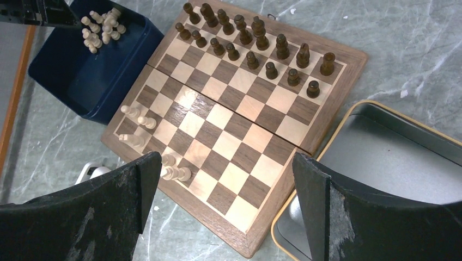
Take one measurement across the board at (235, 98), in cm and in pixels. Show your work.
Physical size ~ 28.6 cm
Endpoints: (174, 200), (282, 22)
Size in the image = sqrt((282 - 174)**2 + (200 - 22)**2) = 208 px
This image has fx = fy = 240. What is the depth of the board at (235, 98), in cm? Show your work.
Depth = focal length * physical size / size in the image = 240 * 28.6 / 208 = 33.0 cm
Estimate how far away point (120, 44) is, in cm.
43.8
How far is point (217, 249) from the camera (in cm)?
30.9
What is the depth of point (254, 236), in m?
0.276
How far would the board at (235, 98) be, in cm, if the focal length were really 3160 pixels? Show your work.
Depth = focal length * physical size / size in the image = 3160 * 28.6 / 208 = 434.5 cm
